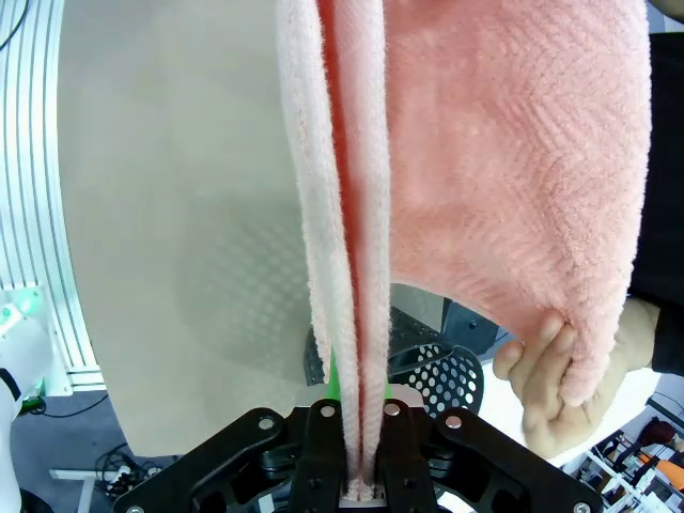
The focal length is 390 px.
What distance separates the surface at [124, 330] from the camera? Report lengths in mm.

Approximately 516 millimetres

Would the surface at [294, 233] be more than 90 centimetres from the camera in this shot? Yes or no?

No

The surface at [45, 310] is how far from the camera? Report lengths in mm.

Approximately 581 millimetres

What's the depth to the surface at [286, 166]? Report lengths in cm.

Approximately 52.7 centimetres

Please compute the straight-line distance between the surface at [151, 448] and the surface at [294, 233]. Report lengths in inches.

Approximately 18.4 inches

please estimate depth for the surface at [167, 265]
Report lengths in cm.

Approximately 51.3 centimetres

